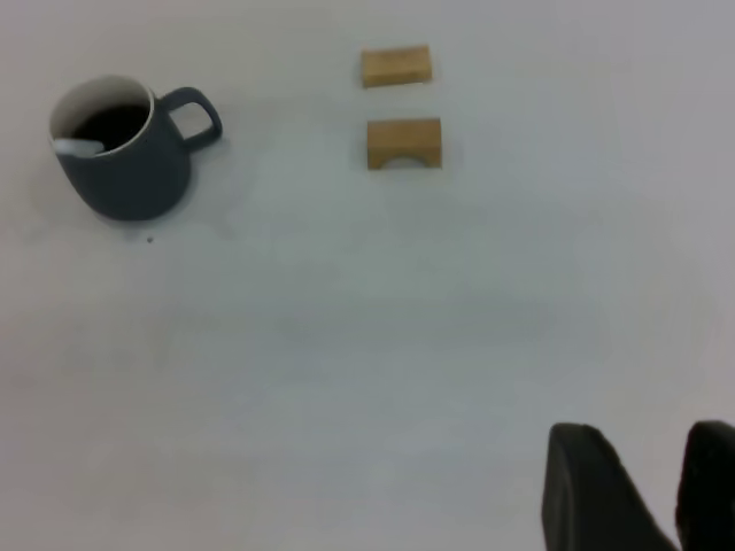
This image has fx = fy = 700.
- the spot at pixel column 378, row 303 depth (from camera): 522 mm
- the spot at pixel column 277, row 153 / the cup at column 126, row 171 distance: 128 mm
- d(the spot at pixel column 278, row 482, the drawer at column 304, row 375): Drawer not visible
